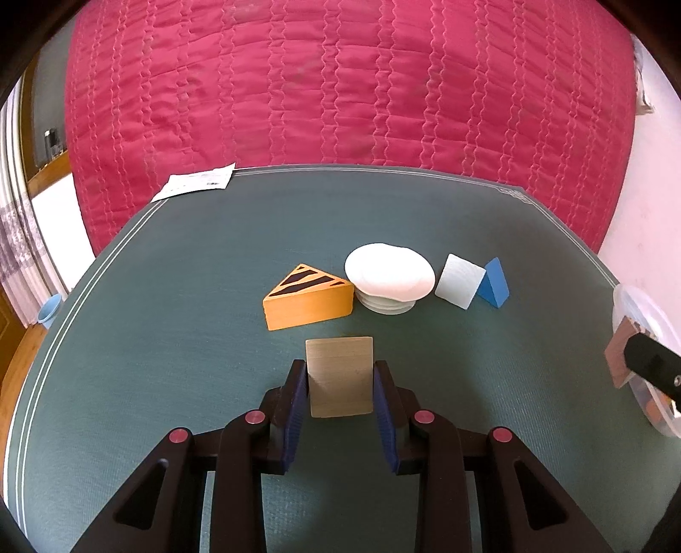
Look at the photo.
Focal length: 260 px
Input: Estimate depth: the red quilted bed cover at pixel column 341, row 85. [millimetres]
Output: I'd estimate 364 millimetres.
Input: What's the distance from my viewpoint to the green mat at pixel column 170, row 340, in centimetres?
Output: Estimated at 15.7 centimetres.
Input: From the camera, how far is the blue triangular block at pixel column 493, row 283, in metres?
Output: About 0.192 metres.
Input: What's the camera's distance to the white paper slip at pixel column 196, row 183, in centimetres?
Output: About 37.5 centimetres from the camera.
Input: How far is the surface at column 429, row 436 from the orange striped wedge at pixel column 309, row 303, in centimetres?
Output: Around 11.3 centimetres.
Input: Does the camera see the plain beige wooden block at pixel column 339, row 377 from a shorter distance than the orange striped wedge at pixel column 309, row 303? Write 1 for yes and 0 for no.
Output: 1
